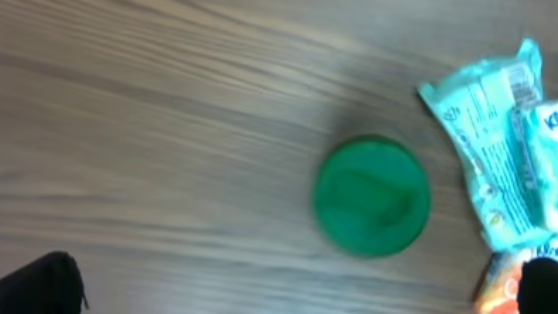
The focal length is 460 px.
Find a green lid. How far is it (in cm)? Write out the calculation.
Position in the image: (372, 191)
Endpoints: (372, 136), (372, 255)
Apparent size = 255 - 136 = 119 px
Physical size: about 6.7 cm
Distance from the camera = focal length * physical size / apparent size = 460 * 6.7 / 119 = 25.9 cm
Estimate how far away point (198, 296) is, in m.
0.37
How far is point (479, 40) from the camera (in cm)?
31.9
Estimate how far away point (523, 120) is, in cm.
27.6
